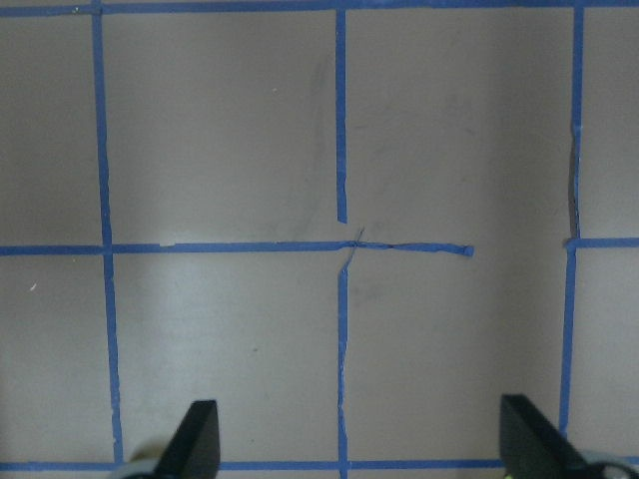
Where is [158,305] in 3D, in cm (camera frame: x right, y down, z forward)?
(-17.1, 6.8, 48.8)

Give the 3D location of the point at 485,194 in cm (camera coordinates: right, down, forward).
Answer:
(16.9, -4.8, 47.5)

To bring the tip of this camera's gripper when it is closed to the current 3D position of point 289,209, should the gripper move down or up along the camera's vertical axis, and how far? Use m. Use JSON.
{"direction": "up", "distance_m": 0.091}

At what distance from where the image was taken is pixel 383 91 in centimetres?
46.5

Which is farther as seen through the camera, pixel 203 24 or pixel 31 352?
pixel 31 352

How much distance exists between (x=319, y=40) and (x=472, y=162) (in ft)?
0.644

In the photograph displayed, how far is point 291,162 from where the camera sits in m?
0.473

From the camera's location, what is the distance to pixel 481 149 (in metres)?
0.471

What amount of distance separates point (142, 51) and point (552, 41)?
40.9 cm

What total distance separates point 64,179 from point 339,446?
0.405 m

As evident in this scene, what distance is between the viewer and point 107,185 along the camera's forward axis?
18.71 inches

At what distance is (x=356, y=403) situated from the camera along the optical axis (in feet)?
1.635

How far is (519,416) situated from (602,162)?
1.419 ft

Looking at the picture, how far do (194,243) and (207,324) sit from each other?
3.41 inches

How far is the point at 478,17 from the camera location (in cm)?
45.7

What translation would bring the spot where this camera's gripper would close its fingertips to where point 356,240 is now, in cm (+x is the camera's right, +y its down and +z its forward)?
(2.5, -5.8, 32.0)

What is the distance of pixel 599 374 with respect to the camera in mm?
495

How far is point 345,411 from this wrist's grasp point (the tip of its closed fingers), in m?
0.362

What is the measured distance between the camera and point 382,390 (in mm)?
497

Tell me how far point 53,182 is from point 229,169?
0.596 ft

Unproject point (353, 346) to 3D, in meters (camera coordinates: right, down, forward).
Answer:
(0.035, 0.112, 0.492)

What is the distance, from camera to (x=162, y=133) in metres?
0.470

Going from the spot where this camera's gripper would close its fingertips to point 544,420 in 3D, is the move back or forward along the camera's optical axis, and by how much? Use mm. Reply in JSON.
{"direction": "back", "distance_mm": 34}

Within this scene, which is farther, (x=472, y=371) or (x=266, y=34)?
(x=472, y=371)
